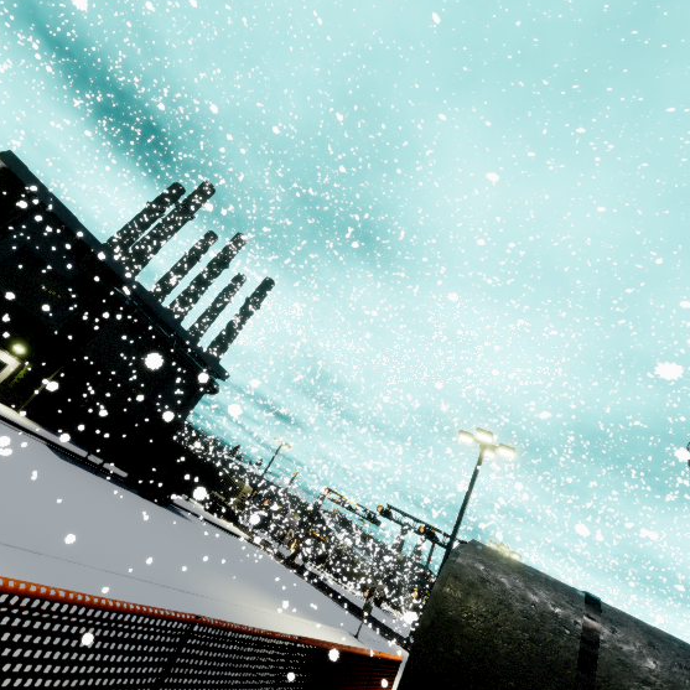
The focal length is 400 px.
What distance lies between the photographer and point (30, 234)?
73.2ft

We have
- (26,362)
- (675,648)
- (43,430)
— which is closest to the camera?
(675,648)

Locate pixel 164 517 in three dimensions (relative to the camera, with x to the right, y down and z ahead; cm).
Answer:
(-1018, 957, 2239)

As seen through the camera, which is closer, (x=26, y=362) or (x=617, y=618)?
(x=617, y=618)

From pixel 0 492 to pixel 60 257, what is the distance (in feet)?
61.4

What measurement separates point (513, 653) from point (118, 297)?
28258 millimetres

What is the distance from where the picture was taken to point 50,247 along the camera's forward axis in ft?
76.3

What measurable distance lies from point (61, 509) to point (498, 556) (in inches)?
512

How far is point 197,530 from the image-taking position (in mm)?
25344

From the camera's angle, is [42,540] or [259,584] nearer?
[42,540]

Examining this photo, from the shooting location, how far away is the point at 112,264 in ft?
83.2

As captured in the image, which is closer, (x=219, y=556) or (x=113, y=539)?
(x=113, y=539)

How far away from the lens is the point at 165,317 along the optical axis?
1159 inches

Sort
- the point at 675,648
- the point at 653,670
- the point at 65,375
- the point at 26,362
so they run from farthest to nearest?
the point at 65,375 → the point at 26,362 → the point at 675,648 → the point at 653,670

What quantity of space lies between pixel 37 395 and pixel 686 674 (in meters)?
30.2

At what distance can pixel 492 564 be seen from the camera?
422cm

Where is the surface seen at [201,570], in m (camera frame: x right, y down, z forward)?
(-5.64, 8.73, 15.74)

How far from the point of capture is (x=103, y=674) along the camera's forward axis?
445cm

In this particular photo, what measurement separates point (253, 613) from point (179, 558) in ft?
13.8

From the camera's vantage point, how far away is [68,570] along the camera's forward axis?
758cm

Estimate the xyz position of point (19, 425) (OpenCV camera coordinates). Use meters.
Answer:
(-16.75, 4.08, 20.04)

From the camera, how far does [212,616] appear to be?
10268 mm

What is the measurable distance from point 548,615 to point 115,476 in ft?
90.5
